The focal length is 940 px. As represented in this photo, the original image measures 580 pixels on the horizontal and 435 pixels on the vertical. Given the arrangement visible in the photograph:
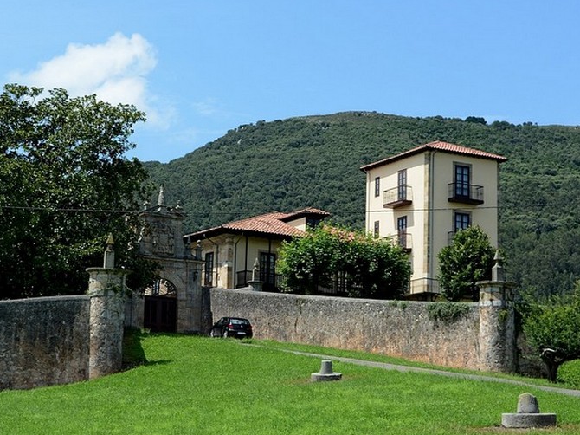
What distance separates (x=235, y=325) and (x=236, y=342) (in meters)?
5.23

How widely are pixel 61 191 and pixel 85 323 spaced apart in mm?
9665

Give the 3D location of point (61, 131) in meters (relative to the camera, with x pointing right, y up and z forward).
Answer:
(-10.48, 3.96, 43.01)

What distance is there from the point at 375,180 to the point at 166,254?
17.8 m

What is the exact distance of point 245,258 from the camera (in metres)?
57.6

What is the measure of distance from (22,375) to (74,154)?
43.3 ft

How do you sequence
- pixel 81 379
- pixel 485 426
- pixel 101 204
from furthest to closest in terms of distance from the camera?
pixel 101 204 > pixel 81 379 > pixel 485 426

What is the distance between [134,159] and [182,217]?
21.7 ft

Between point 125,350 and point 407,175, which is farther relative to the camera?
point 407,175

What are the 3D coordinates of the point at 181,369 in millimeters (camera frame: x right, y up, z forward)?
(-3576, -5001, 30778)

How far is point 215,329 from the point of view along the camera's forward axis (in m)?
45.7

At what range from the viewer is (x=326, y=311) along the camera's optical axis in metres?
41.9

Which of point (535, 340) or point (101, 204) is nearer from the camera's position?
point (535, 340)

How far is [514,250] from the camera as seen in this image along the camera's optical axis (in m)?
77.0

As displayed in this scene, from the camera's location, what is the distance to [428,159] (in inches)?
2234

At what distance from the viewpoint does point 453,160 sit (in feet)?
189

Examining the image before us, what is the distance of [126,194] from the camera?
4439cm

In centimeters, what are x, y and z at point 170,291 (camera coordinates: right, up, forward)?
(-653, -406, 5136)

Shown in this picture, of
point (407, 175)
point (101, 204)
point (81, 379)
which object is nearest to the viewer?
point (81, 379)

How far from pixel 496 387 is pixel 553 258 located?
171 feet

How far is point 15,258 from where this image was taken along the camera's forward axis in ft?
129

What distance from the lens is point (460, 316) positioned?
36295 mm

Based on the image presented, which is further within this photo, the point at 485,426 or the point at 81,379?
the point at 81,379
